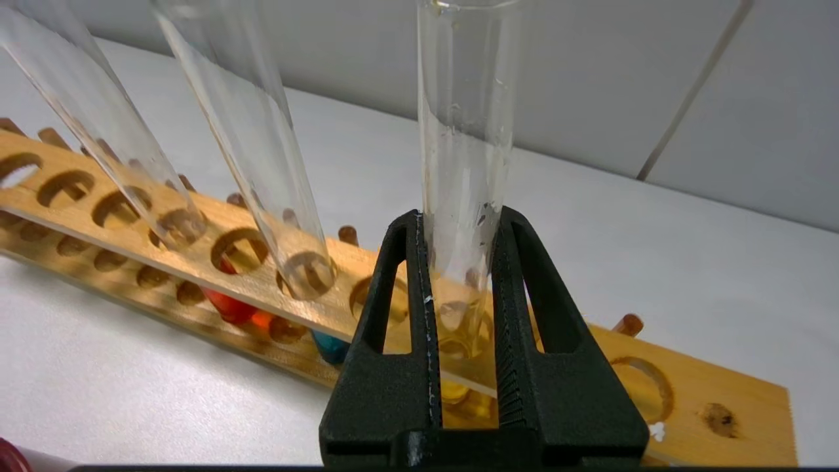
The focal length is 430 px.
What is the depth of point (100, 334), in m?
0.234
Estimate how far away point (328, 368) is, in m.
0.213
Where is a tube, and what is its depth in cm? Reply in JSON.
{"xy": [50, 46], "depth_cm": 10.1}
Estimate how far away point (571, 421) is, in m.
0.076
